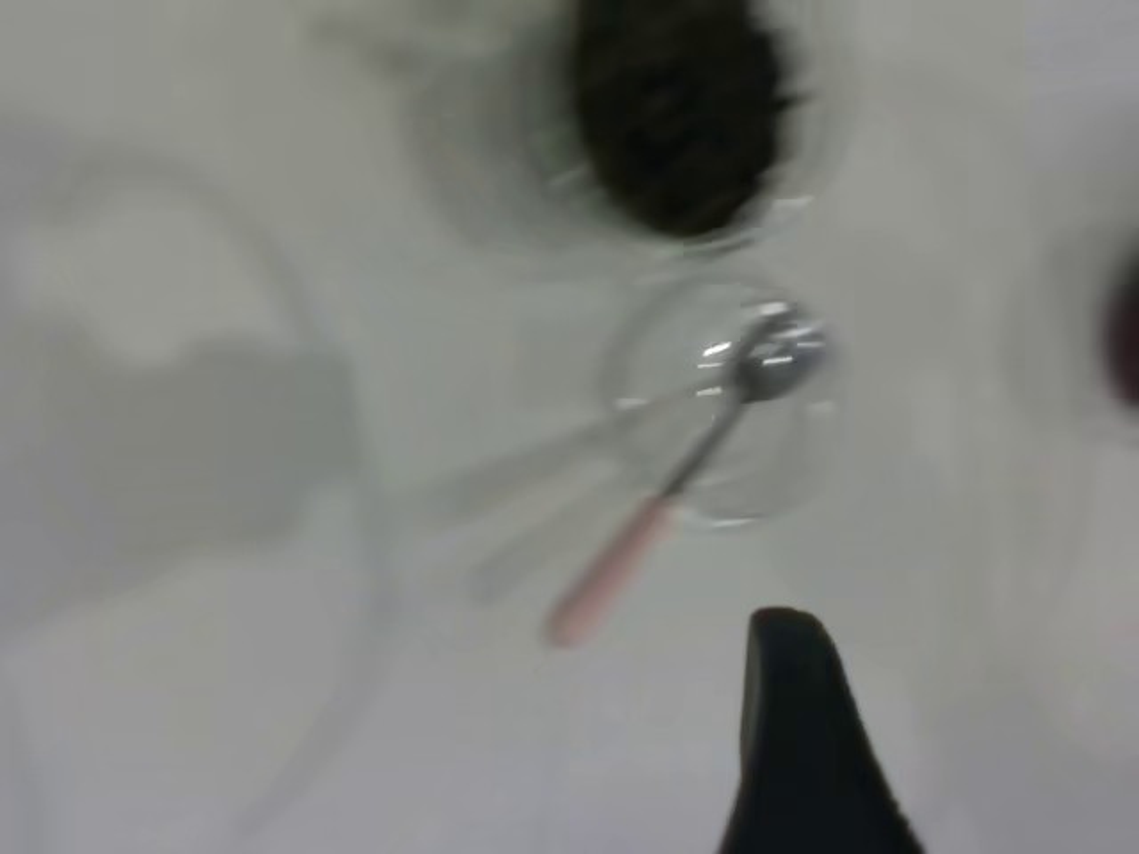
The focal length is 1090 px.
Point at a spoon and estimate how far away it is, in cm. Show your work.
Pixel: (785, 346)
Endpoints: (549, 627), (806, 316)
Apparent size = √((806 − 549)² + (627 − 316)²) = 403 px
Actual size ≈ 14.4 cm
Depth = focal length × actual size / apparent size = 1090 × 14.4 / 403 = 38.9 cm
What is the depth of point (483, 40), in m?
0.330
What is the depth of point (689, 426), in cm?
38.0
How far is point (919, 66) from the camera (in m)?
0.400
